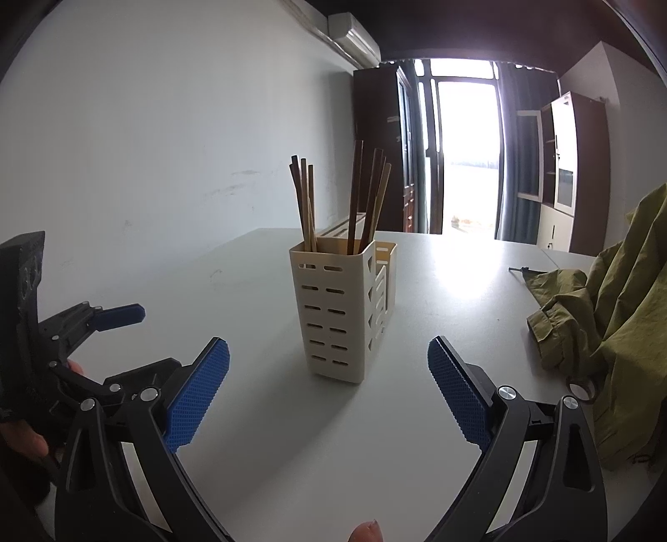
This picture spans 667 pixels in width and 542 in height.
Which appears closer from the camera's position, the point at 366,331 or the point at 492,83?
the point at 366,331

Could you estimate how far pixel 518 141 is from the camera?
6.767 feet

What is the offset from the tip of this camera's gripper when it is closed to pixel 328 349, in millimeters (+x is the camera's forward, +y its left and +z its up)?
(151, 6, -49)

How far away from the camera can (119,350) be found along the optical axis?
0.344m

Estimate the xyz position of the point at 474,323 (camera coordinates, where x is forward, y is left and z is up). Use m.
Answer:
(0.374, -0.234, -0.083)

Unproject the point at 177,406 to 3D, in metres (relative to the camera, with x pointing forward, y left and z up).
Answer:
(0.064, 0.051, -0.043)

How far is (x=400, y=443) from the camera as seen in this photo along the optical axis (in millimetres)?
206

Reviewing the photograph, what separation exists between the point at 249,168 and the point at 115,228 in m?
0.688

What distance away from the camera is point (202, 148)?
835 mm

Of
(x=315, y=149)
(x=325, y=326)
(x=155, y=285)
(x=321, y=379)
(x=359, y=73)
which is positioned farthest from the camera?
(x=359, y=73)

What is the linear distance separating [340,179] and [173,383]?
205.7cm

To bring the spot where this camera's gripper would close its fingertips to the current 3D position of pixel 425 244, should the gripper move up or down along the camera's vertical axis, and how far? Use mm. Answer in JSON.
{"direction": "up", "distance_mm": 124}

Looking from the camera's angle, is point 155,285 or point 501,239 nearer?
point 155,285

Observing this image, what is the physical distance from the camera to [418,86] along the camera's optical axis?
2.477 m

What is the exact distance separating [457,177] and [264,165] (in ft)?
8.565

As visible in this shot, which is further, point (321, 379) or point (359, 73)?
point (359, 73)

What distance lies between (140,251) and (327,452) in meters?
0.837

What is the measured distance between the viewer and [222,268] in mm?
700

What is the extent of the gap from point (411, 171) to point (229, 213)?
2065 mm

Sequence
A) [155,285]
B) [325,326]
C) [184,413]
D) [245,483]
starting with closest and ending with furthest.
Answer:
[184,413]
[245,483]
[325,326]
[155,285]

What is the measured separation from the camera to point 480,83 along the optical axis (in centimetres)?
208.8

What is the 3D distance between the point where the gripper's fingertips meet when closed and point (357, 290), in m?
0.113

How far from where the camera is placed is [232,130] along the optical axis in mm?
947

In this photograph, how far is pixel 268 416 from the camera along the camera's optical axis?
0.249 meters

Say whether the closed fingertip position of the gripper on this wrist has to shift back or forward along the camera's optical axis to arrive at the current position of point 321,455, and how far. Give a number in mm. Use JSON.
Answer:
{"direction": "forward", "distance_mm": 72}

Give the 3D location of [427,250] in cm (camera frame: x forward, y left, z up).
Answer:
(70.9, -27.4, 6.6)

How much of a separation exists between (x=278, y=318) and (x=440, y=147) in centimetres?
317.7
